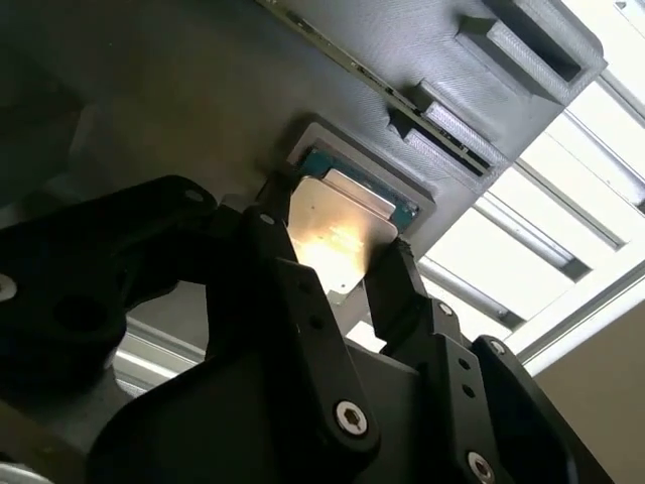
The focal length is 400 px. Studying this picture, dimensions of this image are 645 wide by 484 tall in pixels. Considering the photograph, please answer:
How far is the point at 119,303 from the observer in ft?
0.221

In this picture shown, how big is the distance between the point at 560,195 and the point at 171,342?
20.2 cm

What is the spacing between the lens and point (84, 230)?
7.8cm

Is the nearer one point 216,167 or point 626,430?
point 216,167

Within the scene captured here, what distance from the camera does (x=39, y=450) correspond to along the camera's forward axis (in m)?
0.054

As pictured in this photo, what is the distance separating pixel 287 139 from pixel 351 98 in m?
0.028

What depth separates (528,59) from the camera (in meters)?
0.114

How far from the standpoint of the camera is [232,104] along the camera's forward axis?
0.143 metres

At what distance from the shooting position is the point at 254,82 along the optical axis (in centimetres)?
14.0

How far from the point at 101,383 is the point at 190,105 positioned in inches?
4.28

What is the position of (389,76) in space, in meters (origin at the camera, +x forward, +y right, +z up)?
(0.138, 0.024, 0.057)

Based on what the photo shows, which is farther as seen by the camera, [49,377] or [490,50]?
[490,50]

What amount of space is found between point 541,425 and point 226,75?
0.454 ft

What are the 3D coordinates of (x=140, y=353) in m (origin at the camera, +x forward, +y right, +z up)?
(0.217, -0.099, -0.062)

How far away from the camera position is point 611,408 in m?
0.252

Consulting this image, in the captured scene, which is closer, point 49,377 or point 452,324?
point 49,377

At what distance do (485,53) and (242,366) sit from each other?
0.407 feet

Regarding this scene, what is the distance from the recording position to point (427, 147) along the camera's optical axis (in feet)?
0.419

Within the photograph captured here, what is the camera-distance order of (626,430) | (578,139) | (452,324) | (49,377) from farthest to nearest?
1. (626,430)
2. (578,139)
3. (452,324)
4. (49,377)

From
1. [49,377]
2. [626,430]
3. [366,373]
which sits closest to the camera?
[49,377]

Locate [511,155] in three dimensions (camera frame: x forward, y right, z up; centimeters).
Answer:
(15.2, 7.3, 3.3)

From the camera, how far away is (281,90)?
0.141m

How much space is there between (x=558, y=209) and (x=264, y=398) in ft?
0.524
